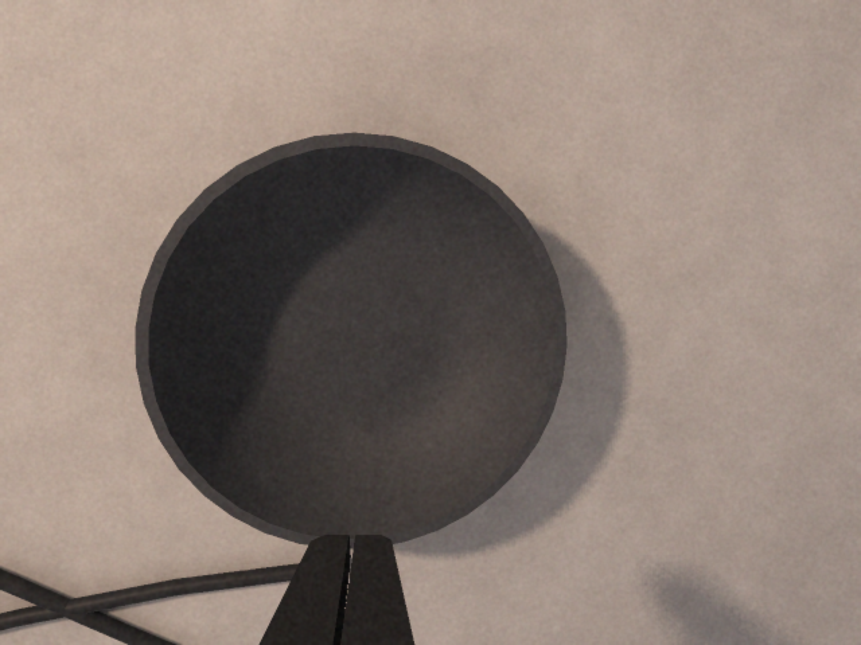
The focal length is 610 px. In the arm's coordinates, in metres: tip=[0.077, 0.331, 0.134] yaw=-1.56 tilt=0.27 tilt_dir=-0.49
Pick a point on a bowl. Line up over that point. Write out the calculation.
Bowl: pixel (350, 339)
Where the gripper would land: (344, 375)
Gap right in the picture: about 0.002 m
Gap up in the picture: about 0.011 m
Picture right, in the arm's axes = (cos(yaw), sin(yaw)) = (cos(-1.56), sin(-1.56)) = (0.011, -1.000)
Picture up, in the arm's axes = (-sin(yaw), cos(yaw)) = (1.000, 0.011)
Move = gap right * picture right + gap up * picture up = 0.002 * (0.011, -1.000) + 0.011 * (1.000, 0.011) = (0.011, -0.002) m
Target = tip + move = (0.077, 0.331) + (0.011, -0.002) = (0.088, 0.329) m
Length of the move = sqrt(0.011^2 + (-0.002)^2) = 0.011 m
Already lined up (within 0.02 m)? 0.011 < 0.02, so yes
